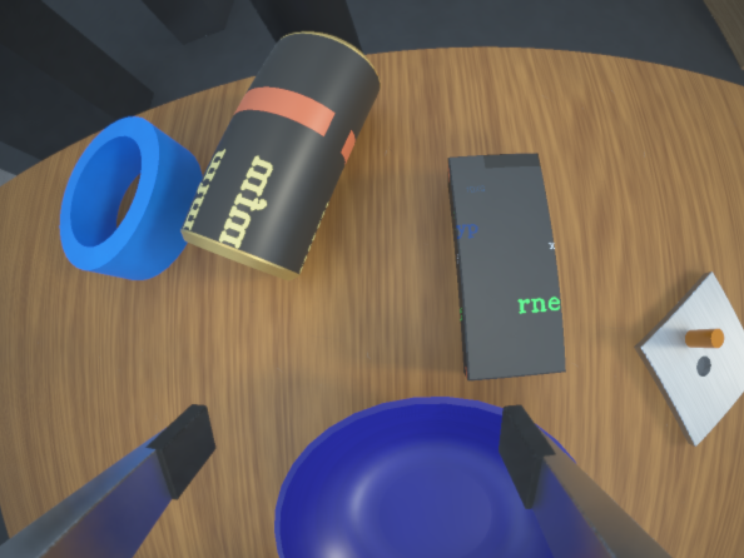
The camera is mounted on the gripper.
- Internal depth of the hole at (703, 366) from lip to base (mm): 7
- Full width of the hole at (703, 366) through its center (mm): 12
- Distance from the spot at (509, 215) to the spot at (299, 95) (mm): 109
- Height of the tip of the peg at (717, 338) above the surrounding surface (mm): 25
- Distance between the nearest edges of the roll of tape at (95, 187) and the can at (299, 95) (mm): 31
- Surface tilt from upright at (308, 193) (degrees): 22
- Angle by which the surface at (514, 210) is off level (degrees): 0
